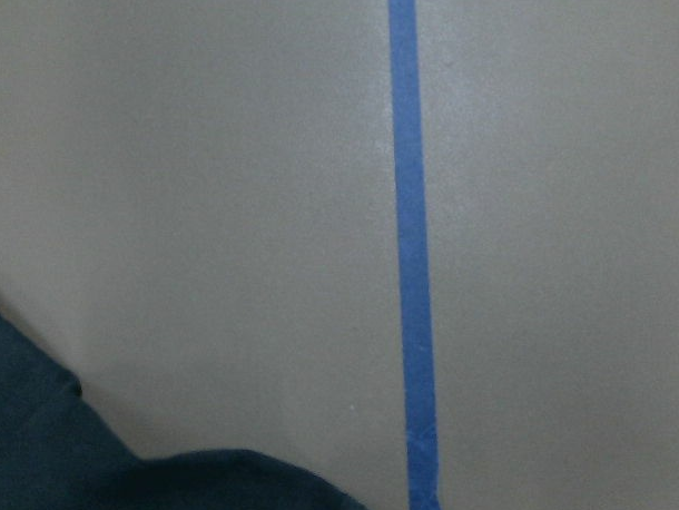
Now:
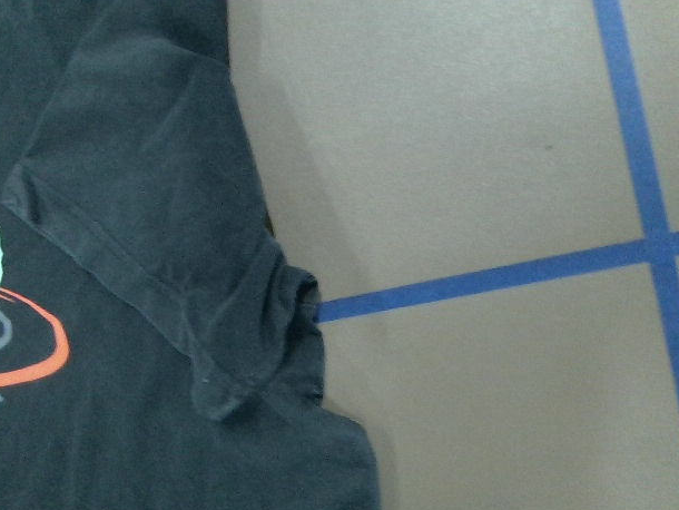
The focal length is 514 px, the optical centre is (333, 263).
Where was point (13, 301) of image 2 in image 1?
out of view
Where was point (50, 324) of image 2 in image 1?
out of view
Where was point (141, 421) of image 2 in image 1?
out of view
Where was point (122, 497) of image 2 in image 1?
out of view
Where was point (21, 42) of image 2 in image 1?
out of view
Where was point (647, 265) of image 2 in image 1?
out of view
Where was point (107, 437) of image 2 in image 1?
out of view
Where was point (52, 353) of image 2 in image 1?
out of view
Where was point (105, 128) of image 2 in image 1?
out of view
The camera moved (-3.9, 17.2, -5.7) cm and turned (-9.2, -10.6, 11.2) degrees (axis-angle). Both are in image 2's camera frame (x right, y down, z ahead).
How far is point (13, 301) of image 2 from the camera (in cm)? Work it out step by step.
Same point in image 1: out of view, so can't triangulate
Depth ≈ 29.3 cm
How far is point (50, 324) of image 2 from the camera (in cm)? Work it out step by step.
Same point in image 1: out of view, so can't triangulate
Depth ≈ 28.6 cm
